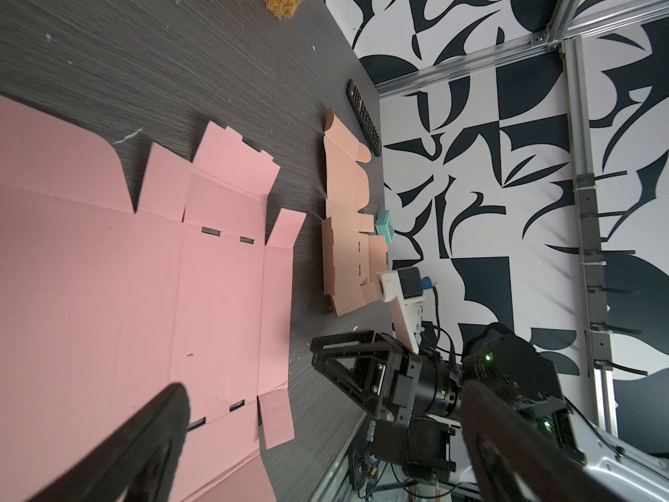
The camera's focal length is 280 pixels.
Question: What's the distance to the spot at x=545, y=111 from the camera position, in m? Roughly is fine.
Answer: Approximately 0.69 meters

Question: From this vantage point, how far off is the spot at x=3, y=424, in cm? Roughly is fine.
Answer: Approximately 13 centimeters

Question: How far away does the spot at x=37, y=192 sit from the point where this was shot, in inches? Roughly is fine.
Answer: Approximately 5 inches

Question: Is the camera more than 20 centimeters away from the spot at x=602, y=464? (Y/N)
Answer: Y

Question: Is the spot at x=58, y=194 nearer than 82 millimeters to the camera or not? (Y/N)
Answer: N

